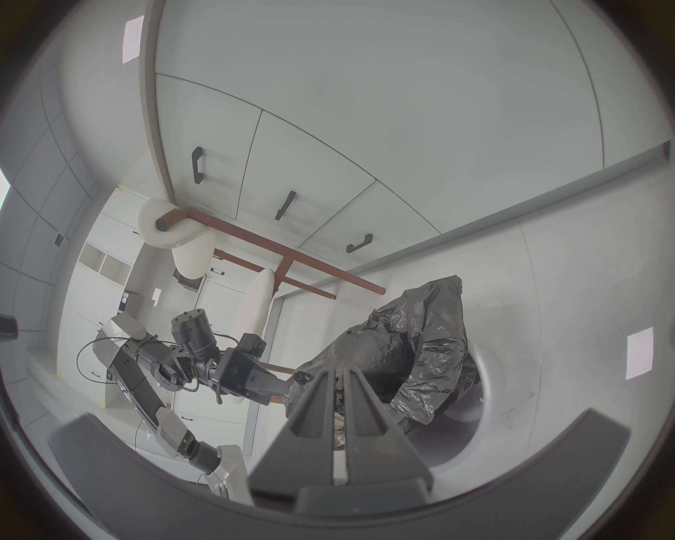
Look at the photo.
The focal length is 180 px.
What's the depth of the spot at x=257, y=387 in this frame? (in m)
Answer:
The depth is 0.186 m.
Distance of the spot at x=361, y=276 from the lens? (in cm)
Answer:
I'd say 80.7 cm.
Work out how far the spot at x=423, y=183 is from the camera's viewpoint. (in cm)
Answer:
28.0 cm from the camera.
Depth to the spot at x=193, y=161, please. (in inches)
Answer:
That's 10.7 in.
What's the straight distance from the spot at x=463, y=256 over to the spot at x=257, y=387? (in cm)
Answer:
Approximately 53.2 cm.
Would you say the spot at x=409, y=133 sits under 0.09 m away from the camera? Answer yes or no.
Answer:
no
